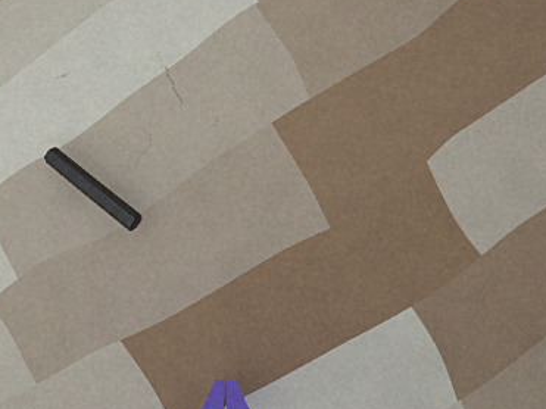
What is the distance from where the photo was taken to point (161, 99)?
12.5 cm

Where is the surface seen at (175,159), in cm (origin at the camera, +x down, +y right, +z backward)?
(-1.3, -2.8, -12.4)

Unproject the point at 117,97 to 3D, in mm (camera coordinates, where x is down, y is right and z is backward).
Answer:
(-33, -47, -126)

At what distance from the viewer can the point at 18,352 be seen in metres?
0.124

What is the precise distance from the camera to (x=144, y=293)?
123 mm

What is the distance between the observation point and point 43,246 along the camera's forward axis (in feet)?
0.410

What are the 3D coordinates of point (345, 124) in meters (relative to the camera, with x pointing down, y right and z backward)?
(-0.023, 0.021, -0.122)

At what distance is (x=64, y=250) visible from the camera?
12.5cm

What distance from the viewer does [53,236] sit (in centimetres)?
12.5

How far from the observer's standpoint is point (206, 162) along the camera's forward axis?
124 mm

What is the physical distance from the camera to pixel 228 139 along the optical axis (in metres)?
0.124

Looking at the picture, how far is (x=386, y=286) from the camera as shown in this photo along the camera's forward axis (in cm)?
12.0
